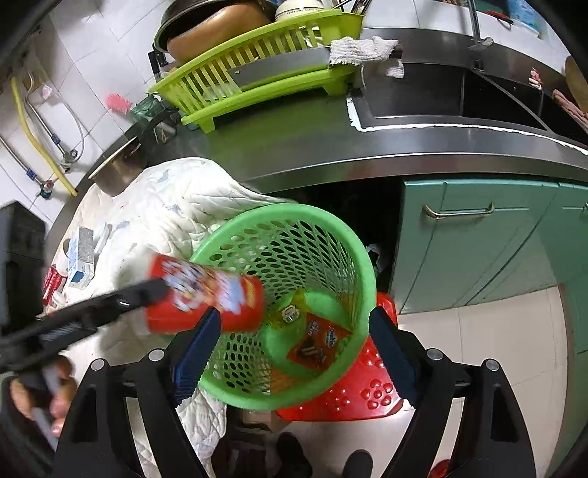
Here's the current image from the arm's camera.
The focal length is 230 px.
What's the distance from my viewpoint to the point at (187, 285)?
Roughly 17.3 centimeters.
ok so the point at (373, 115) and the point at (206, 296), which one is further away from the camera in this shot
The point at (373, 115).
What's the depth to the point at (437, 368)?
Roughly 6.1 centimeters.
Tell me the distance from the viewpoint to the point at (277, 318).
Roughly 46.2 centimeters.
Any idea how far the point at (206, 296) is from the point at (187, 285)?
Roughly 1.9 centimeters.
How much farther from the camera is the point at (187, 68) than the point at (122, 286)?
Roughly 4.4 centimeters.
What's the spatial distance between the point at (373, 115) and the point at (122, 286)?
Roughly 43.5 centimeters.
